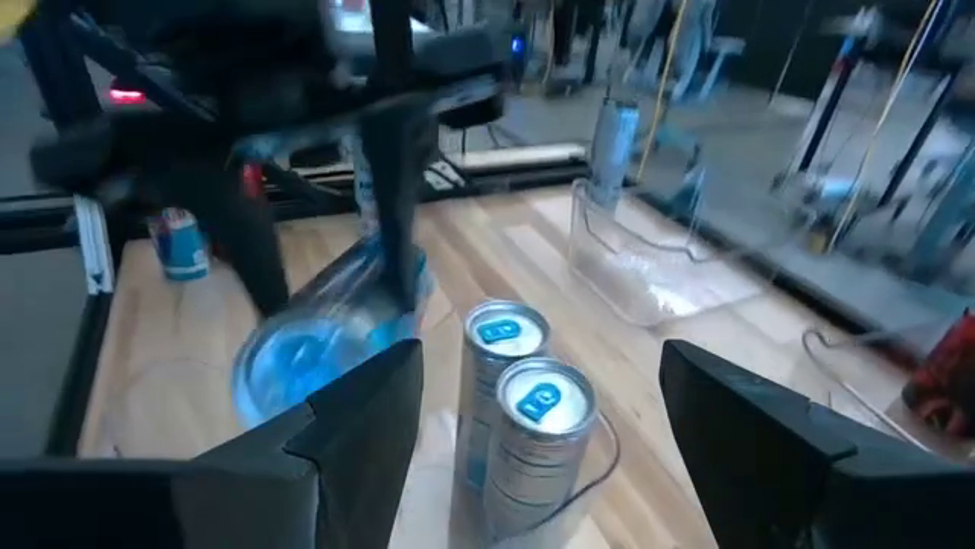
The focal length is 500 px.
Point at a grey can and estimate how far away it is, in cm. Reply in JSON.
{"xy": [506, 328], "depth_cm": 29.5}
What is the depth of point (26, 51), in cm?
46.0
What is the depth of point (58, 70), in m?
0.478
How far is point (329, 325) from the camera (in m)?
0.159
